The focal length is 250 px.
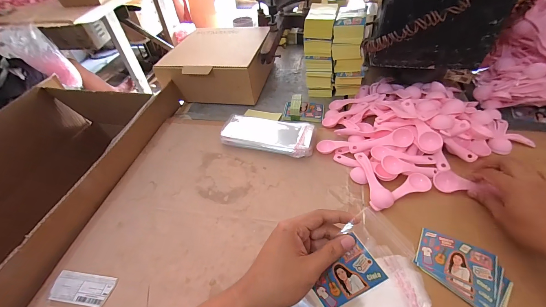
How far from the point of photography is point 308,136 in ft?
1.647

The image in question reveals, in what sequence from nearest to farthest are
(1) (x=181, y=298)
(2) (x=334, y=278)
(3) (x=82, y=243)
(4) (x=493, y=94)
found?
(2) (x=334, y=278), (1) (x=181, y=298), (3) (x=82, y=243), (4) (x=493, y=94)

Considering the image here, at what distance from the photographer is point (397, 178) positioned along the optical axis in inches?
17.17

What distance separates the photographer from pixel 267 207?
0.426m

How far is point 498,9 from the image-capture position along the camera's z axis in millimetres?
415

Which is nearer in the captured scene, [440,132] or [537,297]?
[537,297]

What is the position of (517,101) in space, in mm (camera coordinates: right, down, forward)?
(519, -110, 527)

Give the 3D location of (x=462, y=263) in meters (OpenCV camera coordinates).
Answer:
(0.258, 0.149, 0.338)

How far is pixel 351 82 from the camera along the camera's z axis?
1.968 ft

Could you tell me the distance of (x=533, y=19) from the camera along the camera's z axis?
0.484 metres

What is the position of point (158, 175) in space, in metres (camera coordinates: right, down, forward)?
(-0.229, 0.045, 0.498)

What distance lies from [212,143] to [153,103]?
0.567 feet

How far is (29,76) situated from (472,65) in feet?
7.217

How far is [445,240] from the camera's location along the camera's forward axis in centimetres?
36.2

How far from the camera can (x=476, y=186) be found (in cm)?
40.9

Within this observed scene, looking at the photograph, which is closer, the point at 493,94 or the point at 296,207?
the point at 296,207

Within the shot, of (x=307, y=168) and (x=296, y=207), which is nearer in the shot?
(x=296, y=207)

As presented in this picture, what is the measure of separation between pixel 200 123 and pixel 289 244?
420 millimetres

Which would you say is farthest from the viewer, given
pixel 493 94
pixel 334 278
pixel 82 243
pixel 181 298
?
pixel 493 94

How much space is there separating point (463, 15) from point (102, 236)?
0.722m

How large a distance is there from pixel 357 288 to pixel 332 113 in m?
0.391

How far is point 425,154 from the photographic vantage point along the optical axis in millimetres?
461

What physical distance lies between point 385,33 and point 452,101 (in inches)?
7.59
